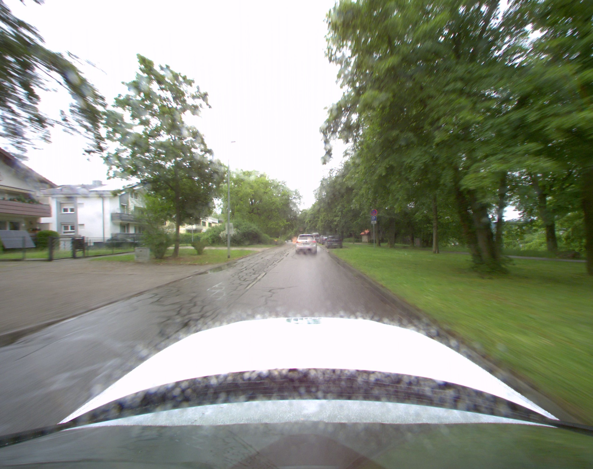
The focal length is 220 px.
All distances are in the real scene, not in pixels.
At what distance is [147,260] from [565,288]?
17784 millimetres

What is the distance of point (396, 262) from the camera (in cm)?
1121

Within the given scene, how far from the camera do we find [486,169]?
18.0 ft

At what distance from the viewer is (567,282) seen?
6.90 m

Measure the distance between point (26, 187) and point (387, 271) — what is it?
114 feet

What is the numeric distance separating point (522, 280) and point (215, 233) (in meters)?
32.2

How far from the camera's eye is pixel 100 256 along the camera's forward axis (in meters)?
15.9

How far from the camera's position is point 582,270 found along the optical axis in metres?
9.73

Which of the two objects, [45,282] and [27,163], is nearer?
[27,163]

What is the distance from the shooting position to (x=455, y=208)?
863cm

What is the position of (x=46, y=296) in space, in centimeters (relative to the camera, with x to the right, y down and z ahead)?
(-698, 172, 609)

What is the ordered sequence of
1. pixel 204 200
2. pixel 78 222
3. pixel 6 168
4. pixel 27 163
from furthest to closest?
1. pixel 78 222
2. pixel 6 168
3. pixel 204 200
4. pixel 27 163

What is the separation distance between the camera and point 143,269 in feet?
36.4

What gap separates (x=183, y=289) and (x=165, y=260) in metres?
8.93

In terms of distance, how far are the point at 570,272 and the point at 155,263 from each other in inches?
807

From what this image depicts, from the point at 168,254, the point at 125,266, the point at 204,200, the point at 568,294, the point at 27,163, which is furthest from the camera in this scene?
the point at 168,254

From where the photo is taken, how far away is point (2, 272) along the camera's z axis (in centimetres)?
902

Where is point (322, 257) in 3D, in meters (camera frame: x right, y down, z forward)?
(1.52, 1.66, 15.27)

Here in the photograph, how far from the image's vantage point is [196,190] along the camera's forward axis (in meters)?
16.9

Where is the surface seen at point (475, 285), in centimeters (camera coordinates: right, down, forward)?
(461, 137, 586)

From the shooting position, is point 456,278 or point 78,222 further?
point 78,222

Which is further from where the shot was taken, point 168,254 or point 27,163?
point 168,254

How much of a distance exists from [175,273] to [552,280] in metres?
14.5
